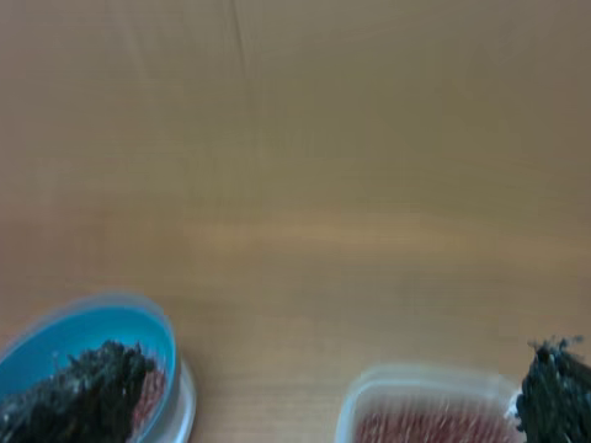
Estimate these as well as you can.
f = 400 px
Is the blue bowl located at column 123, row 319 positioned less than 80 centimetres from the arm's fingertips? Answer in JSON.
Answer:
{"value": true}
